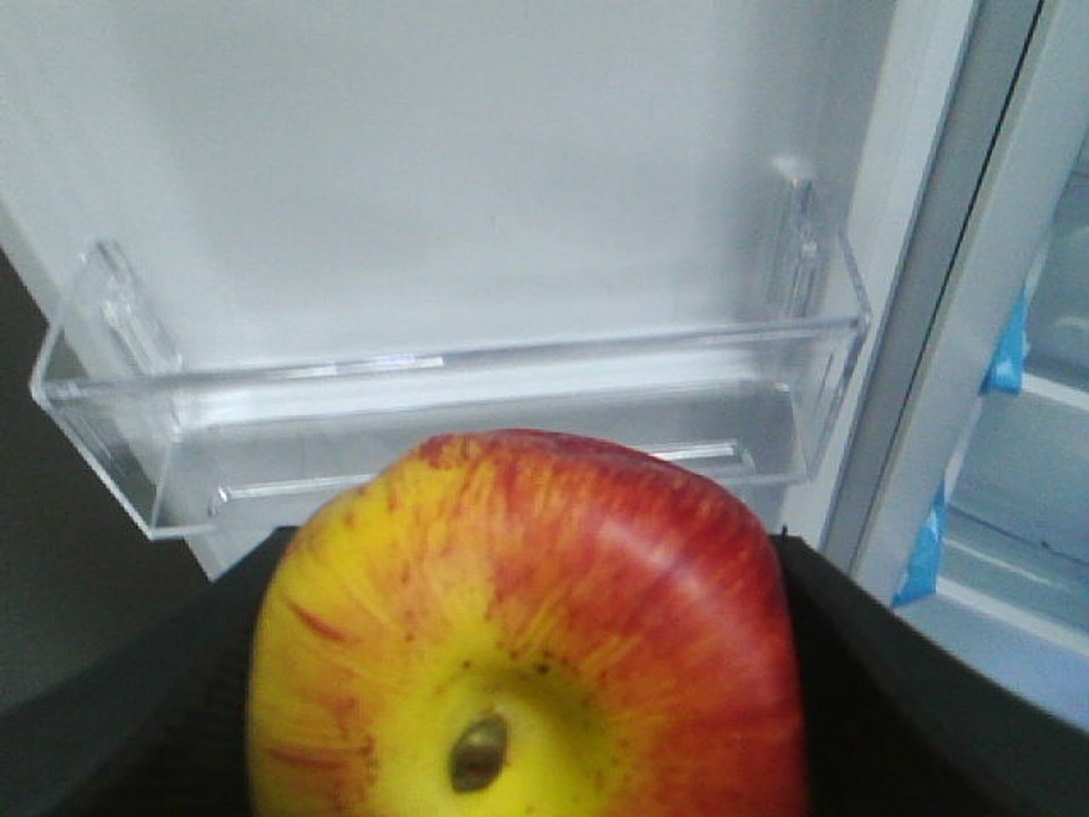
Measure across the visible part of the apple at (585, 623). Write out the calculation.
Actual size ≈ 5.9 cm
Opposite edges: (257, 623), (788, 623)
Apparent size = 788 - 257 = 531 px
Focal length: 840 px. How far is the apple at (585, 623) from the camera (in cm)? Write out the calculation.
Distance = focal length × actual size / apparent size = 840 × 5.9 / 531 = 9.3 cm
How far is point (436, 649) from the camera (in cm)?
8.4
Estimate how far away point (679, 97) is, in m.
0.281
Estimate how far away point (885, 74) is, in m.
0.262
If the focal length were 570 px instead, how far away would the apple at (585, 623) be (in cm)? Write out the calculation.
Distance = focal length × actual size / apparent size = 570 × 5.9 / 531 = 6.3 cm
